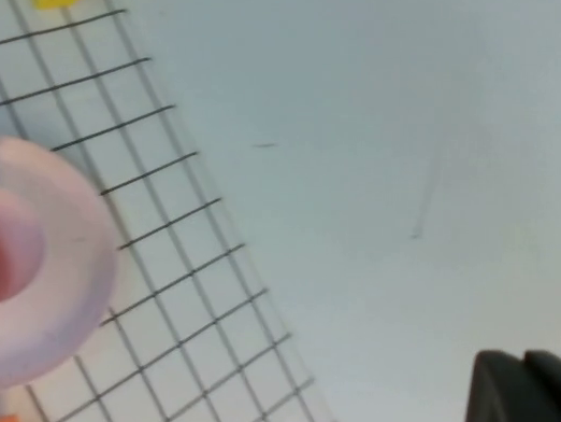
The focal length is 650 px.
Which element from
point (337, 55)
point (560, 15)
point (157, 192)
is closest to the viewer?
point (560, 15)

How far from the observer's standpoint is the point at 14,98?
19.73 inches

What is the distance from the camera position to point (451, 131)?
386 mm

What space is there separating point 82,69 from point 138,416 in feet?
0.945

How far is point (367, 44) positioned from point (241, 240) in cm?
24.5

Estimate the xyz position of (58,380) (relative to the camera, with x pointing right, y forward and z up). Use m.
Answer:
(-0.165, 0.477, -0.126)

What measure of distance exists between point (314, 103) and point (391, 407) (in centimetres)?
24.8

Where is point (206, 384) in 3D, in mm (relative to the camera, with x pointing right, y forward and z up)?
(-63, 551, -148)

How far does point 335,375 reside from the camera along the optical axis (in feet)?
1.838

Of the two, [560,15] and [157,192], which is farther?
[157,192]

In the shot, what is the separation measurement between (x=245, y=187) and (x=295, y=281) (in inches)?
3.56

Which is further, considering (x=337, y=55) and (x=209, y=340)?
(x=209, y=340)

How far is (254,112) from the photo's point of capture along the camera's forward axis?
510mm

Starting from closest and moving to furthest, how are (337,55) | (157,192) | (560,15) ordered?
(560,15), (337,55), (157,192)

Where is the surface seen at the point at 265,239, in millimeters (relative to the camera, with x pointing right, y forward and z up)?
(-13, 561, -25)

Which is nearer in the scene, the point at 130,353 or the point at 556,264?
the point at 556,264

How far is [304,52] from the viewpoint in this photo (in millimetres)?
448

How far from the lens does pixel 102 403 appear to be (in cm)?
49.7

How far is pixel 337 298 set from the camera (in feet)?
1.704

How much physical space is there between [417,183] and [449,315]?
9.5cm

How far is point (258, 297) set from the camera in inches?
23.59

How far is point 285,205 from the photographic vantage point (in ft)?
1.719

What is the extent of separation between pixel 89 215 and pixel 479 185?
0.291 meters
